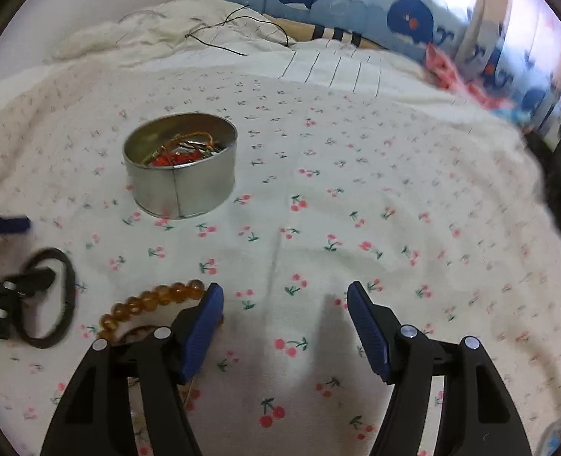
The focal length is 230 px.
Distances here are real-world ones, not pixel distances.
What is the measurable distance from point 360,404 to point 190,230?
0.518 feet

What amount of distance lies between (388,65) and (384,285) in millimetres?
830

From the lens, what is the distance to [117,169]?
185mm

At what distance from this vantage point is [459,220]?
0.622 ft

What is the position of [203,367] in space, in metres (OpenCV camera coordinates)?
(-0.042, 0.076, 0.105)

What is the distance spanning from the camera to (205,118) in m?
0.198

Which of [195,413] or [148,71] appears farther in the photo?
[148,71]

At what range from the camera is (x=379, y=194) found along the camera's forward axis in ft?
0.643

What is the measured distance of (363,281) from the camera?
0.146 m

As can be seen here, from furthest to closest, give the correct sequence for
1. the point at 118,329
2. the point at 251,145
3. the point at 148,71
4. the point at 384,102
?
the point at 148,71, the point at 384,102, the point at 251,145, the point at 118,329

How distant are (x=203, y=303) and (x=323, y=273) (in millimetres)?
80

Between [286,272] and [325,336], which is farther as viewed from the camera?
[286,272]

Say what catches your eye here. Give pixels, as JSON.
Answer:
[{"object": "amber bead bracelet", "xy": [153, 300]}]

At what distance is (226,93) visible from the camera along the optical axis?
1.032 feet

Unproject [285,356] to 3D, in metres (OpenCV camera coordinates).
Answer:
(0.003, 0.071, 0.114)

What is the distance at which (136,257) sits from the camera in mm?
137

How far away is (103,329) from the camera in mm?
102

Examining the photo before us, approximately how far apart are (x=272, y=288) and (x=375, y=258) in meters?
0.076
